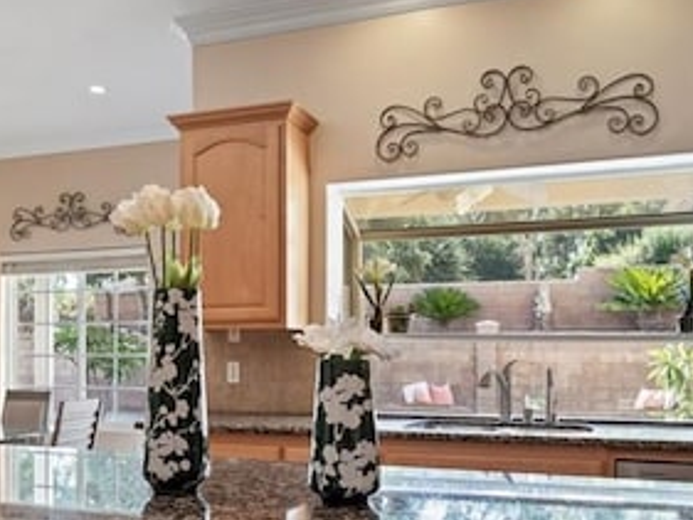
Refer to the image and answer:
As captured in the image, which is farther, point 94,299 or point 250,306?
point 94,299

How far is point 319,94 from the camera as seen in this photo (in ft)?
13.8

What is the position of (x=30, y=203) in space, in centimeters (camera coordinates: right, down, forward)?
(-262, -47, 668)

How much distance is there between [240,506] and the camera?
163cm

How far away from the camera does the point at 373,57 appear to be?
4.16 meters

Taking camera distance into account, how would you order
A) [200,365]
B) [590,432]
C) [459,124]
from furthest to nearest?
[459,124]
[590,432]
[200,365]

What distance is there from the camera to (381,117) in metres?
4.13

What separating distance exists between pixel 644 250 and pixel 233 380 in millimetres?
2110

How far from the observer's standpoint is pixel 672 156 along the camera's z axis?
3.76m

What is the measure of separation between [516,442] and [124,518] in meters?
2.08

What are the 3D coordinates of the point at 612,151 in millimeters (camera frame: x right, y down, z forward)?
(1158, -460, 3828)

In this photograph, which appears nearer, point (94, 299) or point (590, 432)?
point (590, 432)

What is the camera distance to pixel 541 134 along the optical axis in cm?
392

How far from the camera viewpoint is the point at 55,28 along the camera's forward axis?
444cm

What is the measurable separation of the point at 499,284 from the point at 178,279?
106 inches

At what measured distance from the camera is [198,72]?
440cm

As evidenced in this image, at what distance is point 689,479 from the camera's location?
3.04 m

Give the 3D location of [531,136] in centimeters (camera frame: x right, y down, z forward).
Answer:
(83, -55, 394)

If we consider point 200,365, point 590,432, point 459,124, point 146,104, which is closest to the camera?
point 200,365

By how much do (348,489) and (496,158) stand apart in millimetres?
2584

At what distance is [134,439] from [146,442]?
4.56 metres

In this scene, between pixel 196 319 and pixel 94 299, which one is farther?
pixel 94 299

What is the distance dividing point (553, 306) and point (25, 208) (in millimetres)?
4529
